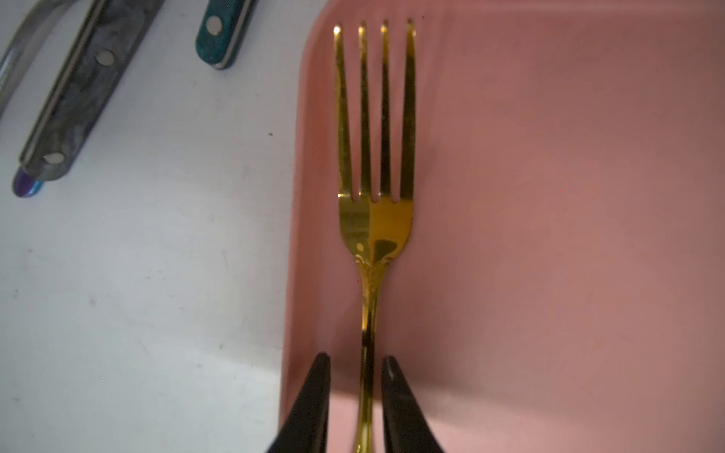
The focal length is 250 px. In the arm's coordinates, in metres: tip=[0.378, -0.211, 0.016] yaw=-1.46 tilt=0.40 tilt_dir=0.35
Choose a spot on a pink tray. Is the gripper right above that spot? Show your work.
Pink tray: at (550, 197)
Spot straight below the gripper: (359, 363)
Error right in the image ≈ 0.065 m
Error up in the image ≈ 0.058 m
Image right, in the arm's axes = (cos(yaw), sin(yaw)) = (cos(-1.46), sin(-1.46)) = (0.111, -0.994)
Image up, in the arm's axes = (-sin(yaw), cos(yaw)) = (0.994, 0.111)
Move = error right × image right + error up × image up = 0.065 × (0.111, -0.994) + 0.058 × (0.994, 0.111) = (0.065, -0.058) m
New position = tip + move = (0.378, -0.211) + (0.065, -0.058) = (0.443, -0.269) m
Distance to move = √(0.065² + (-0.058)²) = 0.087 m
Lined up (within 0.02 m)? 0.087 ≥ 0.02, so no
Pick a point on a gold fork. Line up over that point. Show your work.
Gold fork: at (374, 219)
Spot straight below the gripper: (359, 363)
Error right in the image ≈ 0.006 m
Error up in the image ≈ 0.052 m
Image right, in the arm's axes = (cos(yaw), sin(yaw)) = (cos(-1.46), sin(-1.46)) = (0.111, -0.994)
Image up, in the arm's axes = (-sin(yaw), cos(yaw)) = (0.994, 0.111)
Move = error right × image right + error up × image up = 0.006 × (0.111, -0.994) + 0.052 × (0.994, 0.111) = (0.052, 0.000) m
New position = tip + move = (0.378, -0.211) + (0.052, 0.000) = (0.430, -0.211) m
Distance to move = √(0.052² + 0.000²) = 0.052 m
Lined up to begin with (within 0.02 m)? 0.052 ≥ 0.02, so no
